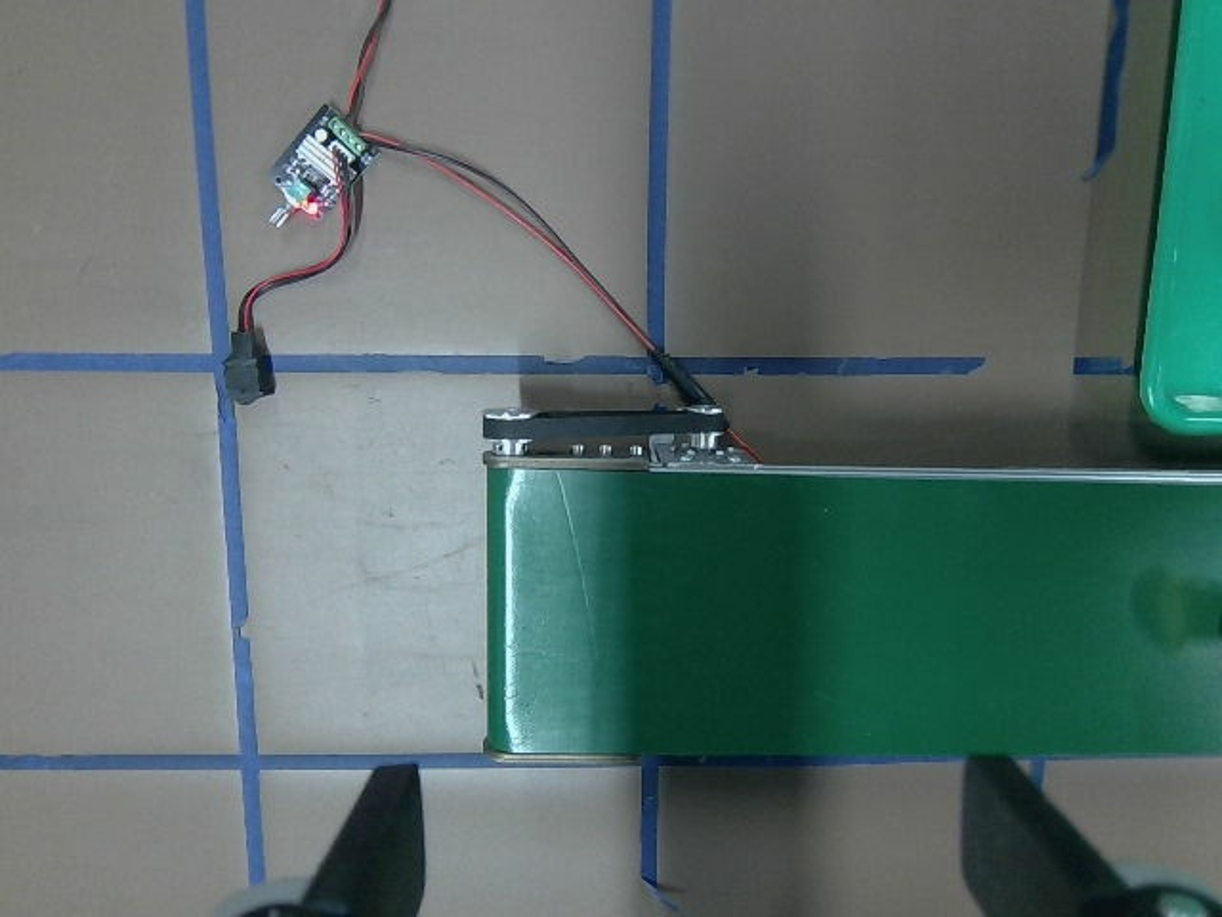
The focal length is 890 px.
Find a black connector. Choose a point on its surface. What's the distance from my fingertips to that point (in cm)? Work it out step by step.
Where the fingertips would meet: pixel (684, 779), depth ≈ 16.0 cm
Black connector: pixel (249, 363), depth ≈ 47.1 cm
Forward = object depth - fingertip depth = 47.1 - 16.0 = 31.1 cm
Right of the fingertips ≈ -20.7 cm
Down from the fingertips ≈ -11.0 cm
Straight-line distance = sqrt(forward^2 + right^2 + down^2) = sqrt(31.1^2 + (-20.7)^2 + (-11.0)^2) = 38.9 cm
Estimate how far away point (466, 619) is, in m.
0.516
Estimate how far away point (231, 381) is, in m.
0.473
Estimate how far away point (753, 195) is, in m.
0.478
